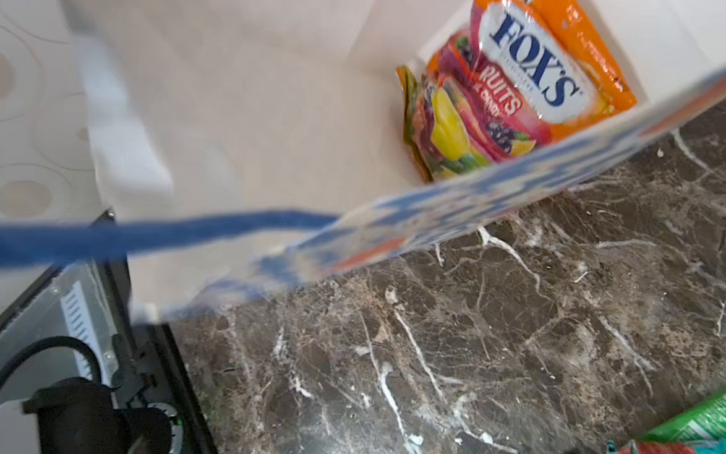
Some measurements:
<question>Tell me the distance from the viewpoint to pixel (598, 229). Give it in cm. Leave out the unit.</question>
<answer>35.0</answer>
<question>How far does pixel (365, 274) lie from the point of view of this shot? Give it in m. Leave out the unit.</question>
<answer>0.413</answer>
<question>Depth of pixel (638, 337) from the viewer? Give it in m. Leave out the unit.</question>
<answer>0.317</answer>
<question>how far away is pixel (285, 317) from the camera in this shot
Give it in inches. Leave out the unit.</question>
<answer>17.1</answer>
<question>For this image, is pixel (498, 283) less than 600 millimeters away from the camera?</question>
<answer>yes</answer>
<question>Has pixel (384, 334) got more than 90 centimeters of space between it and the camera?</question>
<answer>no</answer>
